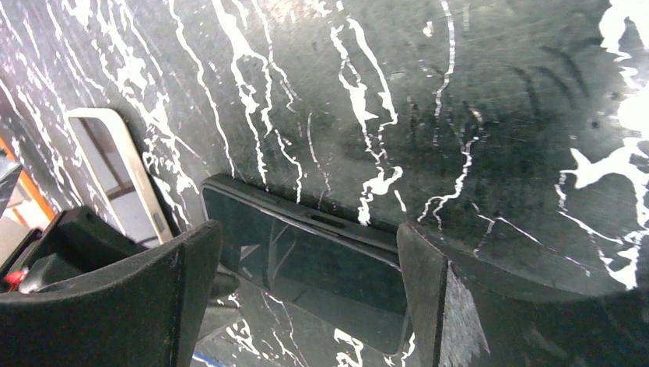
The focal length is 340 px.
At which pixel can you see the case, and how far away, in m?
(128, 165), 0.261 m

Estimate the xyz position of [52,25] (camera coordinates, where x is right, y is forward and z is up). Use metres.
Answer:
(-0.200, 0.248, 0.117)

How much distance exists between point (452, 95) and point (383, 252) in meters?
0.078

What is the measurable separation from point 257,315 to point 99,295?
241 millimetres

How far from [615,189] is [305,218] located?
130mm

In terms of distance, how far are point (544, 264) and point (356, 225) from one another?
0.084 metres

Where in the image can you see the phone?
(306,266)

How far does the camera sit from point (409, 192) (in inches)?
6.01

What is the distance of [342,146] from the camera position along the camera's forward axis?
161 millimetres

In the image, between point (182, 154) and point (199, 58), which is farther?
point (182, 154)

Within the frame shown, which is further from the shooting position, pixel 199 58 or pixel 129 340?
pixel 199 58

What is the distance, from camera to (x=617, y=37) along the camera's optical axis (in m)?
0.094

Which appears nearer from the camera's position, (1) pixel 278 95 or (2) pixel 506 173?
(2) pixel 506 173

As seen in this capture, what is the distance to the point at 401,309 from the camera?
169mm

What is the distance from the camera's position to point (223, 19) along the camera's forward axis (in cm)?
16.4

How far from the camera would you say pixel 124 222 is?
32.1 centimetres

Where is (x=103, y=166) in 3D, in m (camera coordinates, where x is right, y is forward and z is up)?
(-0.187, 0.284, 0.015)

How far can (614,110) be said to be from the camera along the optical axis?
101 mm

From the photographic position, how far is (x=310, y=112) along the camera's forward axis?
6.36 inches
